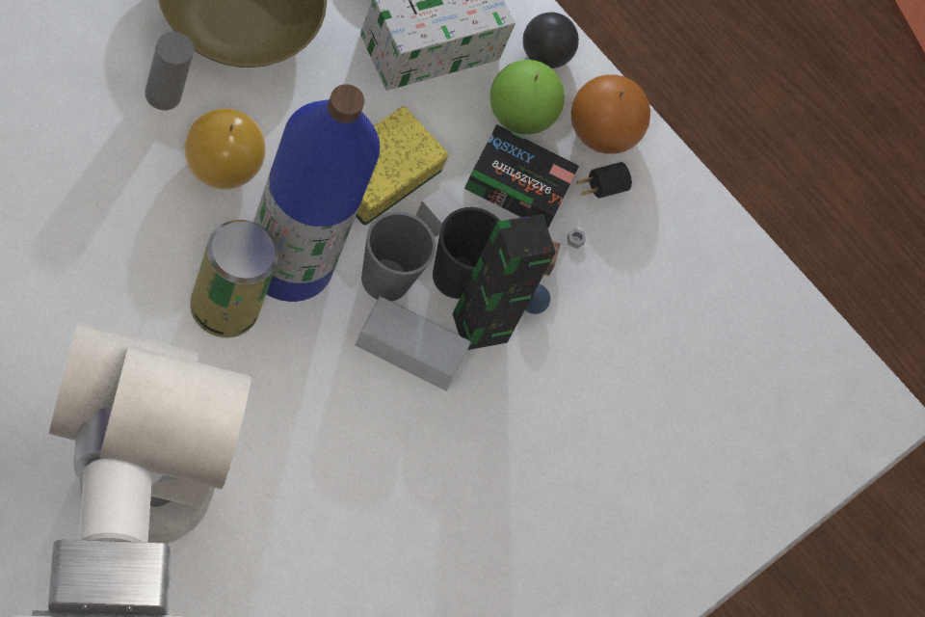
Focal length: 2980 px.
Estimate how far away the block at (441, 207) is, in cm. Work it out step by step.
True span ≈ 3.7 cm
Endpoints: (425, 222), (454, 197)
Span in the image = √((454 − 425)² + (222 − 197)²) = 38 px
Distance = focal length × true span ÷ span in the image = 2980 × 3.7 ÷ 38 = 290.2 cm
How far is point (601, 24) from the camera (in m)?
3.935
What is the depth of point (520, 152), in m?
2.937
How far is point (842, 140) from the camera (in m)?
3.937
